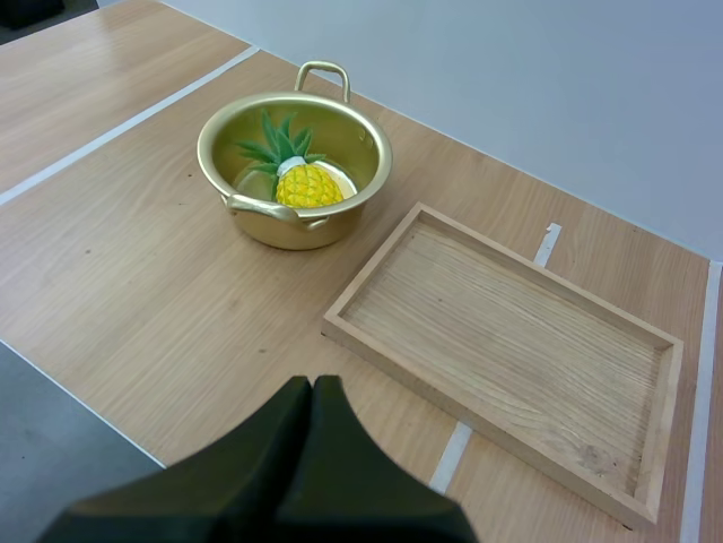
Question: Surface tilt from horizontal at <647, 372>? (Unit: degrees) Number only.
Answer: 2

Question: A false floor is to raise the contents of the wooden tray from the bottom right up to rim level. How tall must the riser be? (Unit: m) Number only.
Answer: 0.016

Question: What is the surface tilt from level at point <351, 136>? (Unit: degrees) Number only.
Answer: 82

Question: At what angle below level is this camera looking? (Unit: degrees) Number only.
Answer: 53

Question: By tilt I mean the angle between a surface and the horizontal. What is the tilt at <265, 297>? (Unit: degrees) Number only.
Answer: 0

